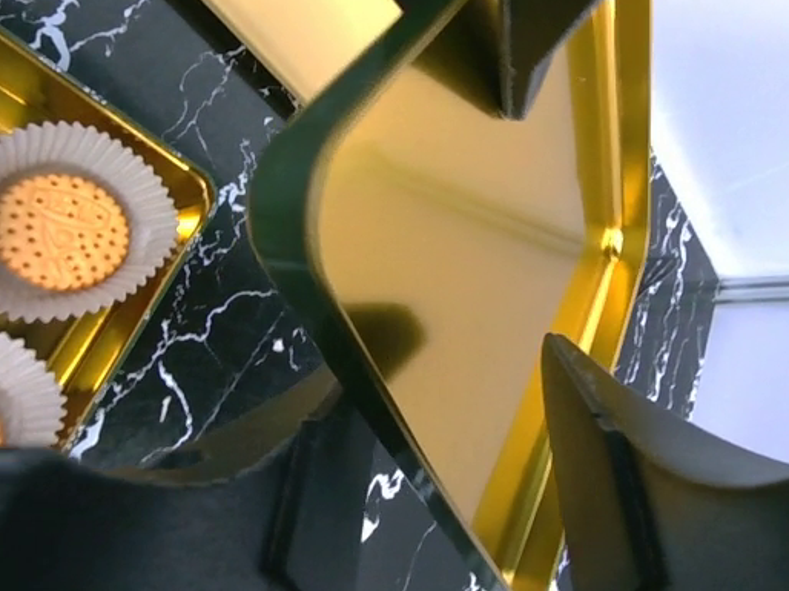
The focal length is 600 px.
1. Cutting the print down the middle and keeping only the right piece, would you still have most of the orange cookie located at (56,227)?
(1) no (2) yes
(1)
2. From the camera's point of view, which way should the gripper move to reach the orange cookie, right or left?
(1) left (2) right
(1)
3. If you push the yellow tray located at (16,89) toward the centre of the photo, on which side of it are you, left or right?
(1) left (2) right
(1)
